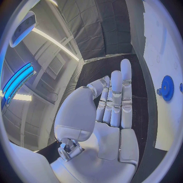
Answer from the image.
1. How far are the point at <93, 52> and the point at <125, 47> from each other? In meters, please. Digits only.
0.733
2. What's the distance to the point at <48, 99> from the camera position? In meters, please. Digits only.
1.202
3. I'd like the distance from the camera to the point at <95, 50>. In meters, please. Digits only.
1.071
4. Compute the depth of the point at <65, 67> in camera coordinates. In meters, please. Digits only.
1.816
5. What's the spatial distance between the point at <65, 67> and the point at <48, 99>? In meters, please. Digits only.
1.145
6. Can you tell how far the point at <66, 37> is from the camera? In meters, please. Digits only.
1.535
